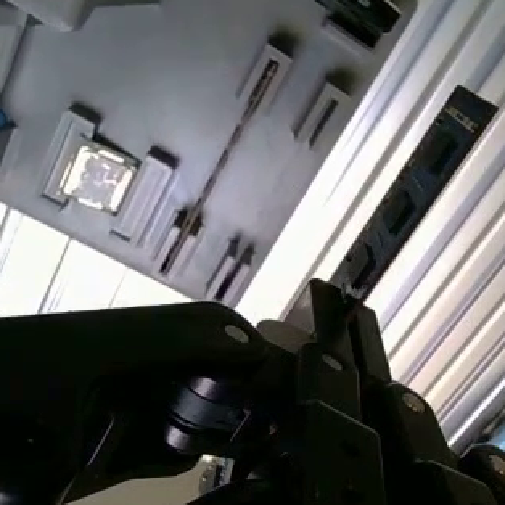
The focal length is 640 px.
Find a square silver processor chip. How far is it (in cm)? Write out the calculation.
Pixel: (100, 172)
Edges: (71, 164), (127, 192)
Span in pixels = sqrt((127 - 71)^2 + (192 - 164)^2) = 63 px
Physical span: about 3.3 cm
Distance = focal length * physical span / span in pixels = 640 * 3.3 / 63 = 33.5 cm
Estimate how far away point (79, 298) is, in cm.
41.5
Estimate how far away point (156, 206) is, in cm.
37.6
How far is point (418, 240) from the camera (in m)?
0.397
